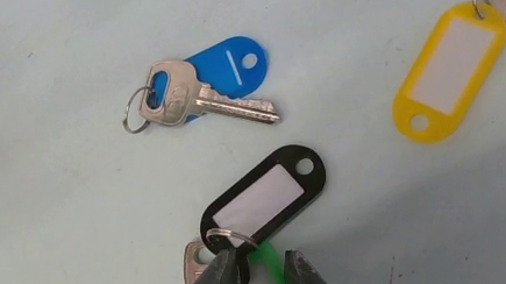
Which direction should a lid resting on the blue key at column 218, row 73 be shifted in the image to cover the yellow-tagged key at column 449, row 63 instead, left or right? -> right
As the camera sees it, on which side, right or left, is the blue key at column 218, row 73 free to be touched without a sideways swipe also catching the yellow-tagged key at column 449, row 63? -> left
Suppose the gripper picks items starting from the bottom of the frame and working up. Which of the black-tagged key at column 264, row 198 or the yellow-tagged key at column 449, row 63 does it pick second? -> the yellow-tagged key
